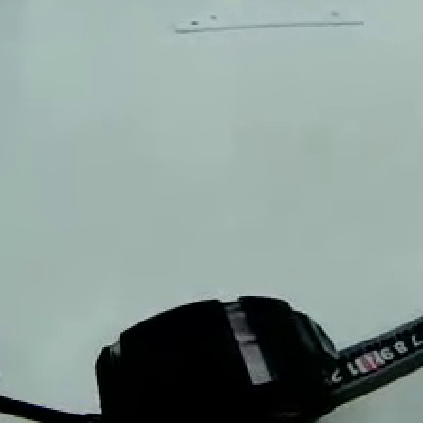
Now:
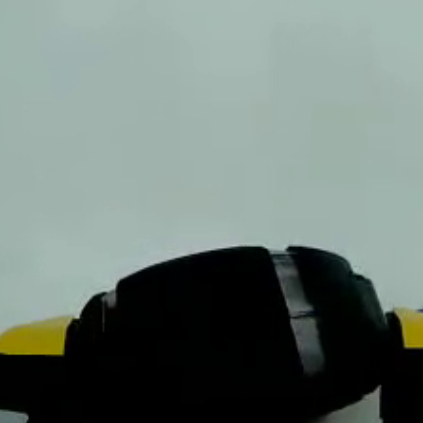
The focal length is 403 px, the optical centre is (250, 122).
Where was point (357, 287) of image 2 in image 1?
[294, 321]
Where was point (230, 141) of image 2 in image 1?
[205, 215]
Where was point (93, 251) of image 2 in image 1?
[102, 320]
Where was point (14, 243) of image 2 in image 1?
[35, 321]
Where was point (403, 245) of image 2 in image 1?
[365, 281]
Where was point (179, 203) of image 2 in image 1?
[168, 274]
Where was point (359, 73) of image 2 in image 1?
[314, 136]
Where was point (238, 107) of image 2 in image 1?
[208, 185]
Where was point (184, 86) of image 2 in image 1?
[160, 173]
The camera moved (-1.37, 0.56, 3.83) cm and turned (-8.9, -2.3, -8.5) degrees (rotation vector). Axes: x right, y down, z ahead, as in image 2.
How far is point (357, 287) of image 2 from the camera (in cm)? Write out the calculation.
In image 1: (294, 321)
Lens distortion: too large to triangulate
Depth by eye ≈ 8.8 cm
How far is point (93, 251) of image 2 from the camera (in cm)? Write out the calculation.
In image 1: (102, 320)
Lens distortion: too large to triangulate
Depth by eye ≈ 16.2 cm
